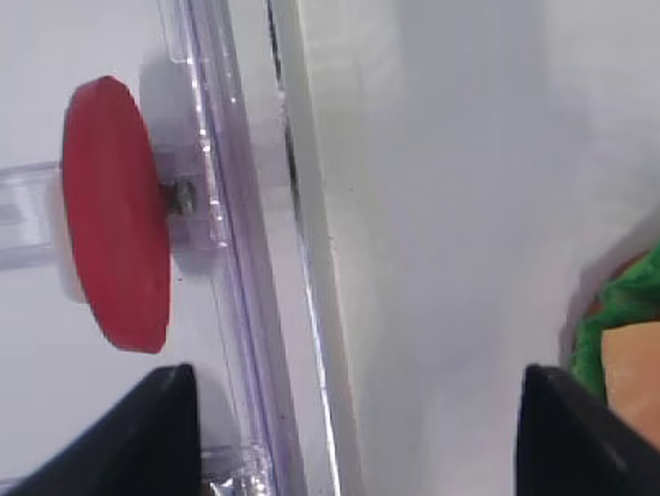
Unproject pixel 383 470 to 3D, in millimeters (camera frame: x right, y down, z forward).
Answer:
(21, 86, 315)

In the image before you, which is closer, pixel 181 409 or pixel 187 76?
pixel 181 409

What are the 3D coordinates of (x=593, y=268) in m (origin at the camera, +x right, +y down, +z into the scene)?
(0.097, 0.008, 0.294)

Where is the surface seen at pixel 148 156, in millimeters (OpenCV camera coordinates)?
(-59, -30, 261)

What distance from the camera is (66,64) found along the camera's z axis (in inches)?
10.60

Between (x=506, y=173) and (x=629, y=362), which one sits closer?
(x=629, y=362)

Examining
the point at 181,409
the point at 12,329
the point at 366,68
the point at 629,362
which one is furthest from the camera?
the point at 12,329

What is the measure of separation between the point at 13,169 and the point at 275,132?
9.0 centimetres

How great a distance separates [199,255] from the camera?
11.34 inches

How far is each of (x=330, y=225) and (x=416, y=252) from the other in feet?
0.107

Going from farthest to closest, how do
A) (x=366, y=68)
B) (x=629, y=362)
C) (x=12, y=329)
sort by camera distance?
(x=12, y=329)
(x=366, y=68)
(x=629, y=362)

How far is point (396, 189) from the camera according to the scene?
0.284 meters

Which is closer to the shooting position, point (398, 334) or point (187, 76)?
point (187, 76)

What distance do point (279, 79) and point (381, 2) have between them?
0.043 m

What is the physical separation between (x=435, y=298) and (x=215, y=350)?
0.083 meters

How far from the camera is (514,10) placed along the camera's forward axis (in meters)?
0.268

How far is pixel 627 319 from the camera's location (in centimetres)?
27.2

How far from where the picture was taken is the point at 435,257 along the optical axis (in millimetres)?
292

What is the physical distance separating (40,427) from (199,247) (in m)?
0.091

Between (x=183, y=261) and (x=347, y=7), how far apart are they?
106 mm

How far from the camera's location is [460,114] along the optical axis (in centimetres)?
27.7

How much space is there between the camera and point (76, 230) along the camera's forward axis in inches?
7.87

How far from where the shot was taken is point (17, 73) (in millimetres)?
269
